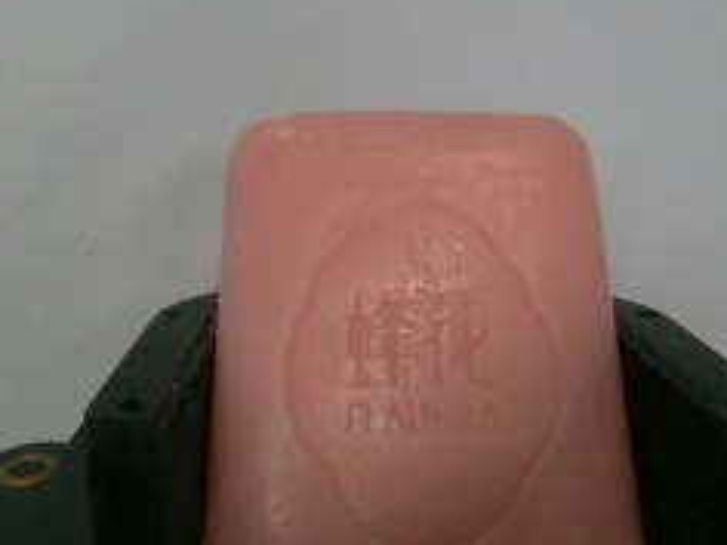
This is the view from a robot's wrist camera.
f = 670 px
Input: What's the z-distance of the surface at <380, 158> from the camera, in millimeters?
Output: around 80 mm
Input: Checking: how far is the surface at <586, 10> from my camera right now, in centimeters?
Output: around 13.7 cm
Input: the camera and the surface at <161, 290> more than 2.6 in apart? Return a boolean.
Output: true
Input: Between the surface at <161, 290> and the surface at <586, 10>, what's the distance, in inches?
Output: around 3.9 in
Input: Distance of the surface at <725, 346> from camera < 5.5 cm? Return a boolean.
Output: false
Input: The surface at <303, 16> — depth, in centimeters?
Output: around 13.4 cm
